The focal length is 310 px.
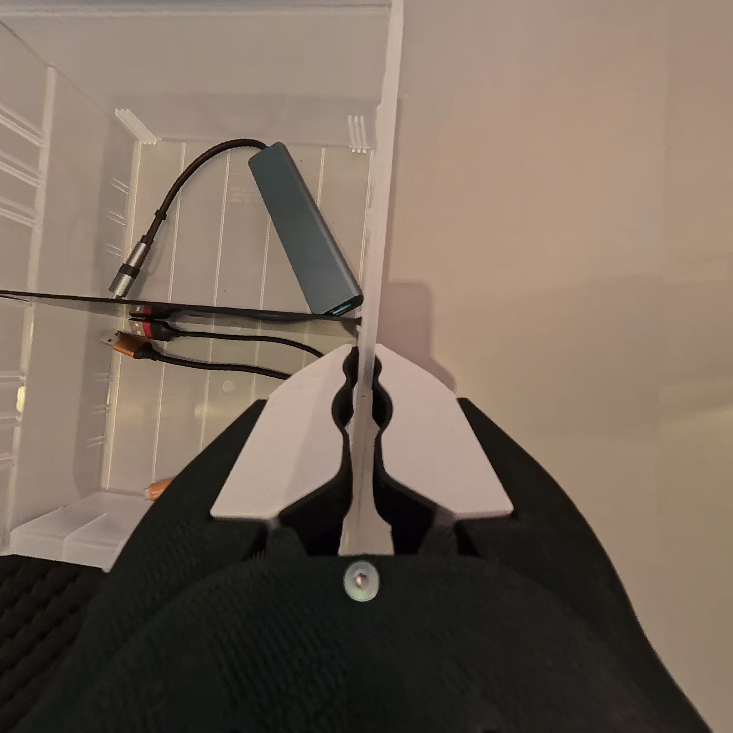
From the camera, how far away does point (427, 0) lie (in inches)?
8.40

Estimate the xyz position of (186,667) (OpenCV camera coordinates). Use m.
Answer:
(-0.024, 0.041, 0.041)

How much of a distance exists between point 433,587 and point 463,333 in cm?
18.0

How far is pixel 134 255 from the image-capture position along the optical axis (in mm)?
214

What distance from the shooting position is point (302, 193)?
7.31 inches

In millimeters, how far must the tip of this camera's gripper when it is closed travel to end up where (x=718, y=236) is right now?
247

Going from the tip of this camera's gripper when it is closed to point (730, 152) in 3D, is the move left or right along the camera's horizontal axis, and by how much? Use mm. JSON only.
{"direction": "right", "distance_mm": 234}

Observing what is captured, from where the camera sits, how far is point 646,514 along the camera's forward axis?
0.200 meters

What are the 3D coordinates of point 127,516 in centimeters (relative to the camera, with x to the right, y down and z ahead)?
(-15.8, 9.9, 20.3)

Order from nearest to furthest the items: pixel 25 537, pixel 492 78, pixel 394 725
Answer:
1. pixel 394 725
2. pixel 25 537
3. pixel 492 78

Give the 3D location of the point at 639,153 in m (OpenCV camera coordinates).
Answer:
(0.180, -0.140, 0.203)

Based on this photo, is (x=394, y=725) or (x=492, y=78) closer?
(x=394, y=725)

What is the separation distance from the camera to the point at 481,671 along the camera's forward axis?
4.1 cm

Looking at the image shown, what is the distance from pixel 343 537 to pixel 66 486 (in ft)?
0.641

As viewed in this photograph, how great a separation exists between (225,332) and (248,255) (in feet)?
0.189

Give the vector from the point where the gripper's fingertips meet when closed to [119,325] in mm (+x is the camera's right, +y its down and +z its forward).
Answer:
(-182, -24, 83)

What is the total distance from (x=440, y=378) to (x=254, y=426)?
149mm

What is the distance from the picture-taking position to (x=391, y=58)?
0.137 metres

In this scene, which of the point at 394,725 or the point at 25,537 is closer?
the point at 394,725

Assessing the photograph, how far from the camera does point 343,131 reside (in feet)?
0.667

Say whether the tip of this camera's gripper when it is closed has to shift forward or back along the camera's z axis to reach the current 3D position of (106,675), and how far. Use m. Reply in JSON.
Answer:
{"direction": "back", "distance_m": 0.104}

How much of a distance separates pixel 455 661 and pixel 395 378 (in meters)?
0.074

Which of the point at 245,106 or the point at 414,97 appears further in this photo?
the point at 414,97

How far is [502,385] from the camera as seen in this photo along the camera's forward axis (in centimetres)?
20.8

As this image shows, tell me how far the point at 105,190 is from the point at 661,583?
453mm

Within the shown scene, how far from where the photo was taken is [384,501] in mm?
74

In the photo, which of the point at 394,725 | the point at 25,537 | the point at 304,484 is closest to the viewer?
the point at 394,725
